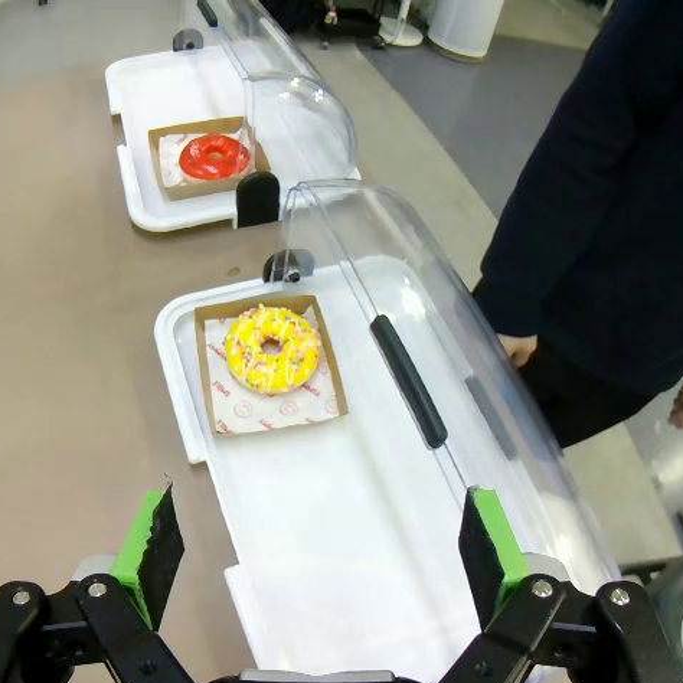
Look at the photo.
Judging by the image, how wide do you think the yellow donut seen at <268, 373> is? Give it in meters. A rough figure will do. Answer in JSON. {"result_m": 0.09}
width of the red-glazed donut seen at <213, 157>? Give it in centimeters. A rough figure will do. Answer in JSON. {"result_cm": 9}
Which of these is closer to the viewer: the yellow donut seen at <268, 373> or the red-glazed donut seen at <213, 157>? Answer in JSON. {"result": "yellow donut"}
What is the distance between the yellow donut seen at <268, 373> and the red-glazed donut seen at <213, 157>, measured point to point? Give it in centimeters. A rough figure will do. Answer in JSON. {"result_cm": 33}
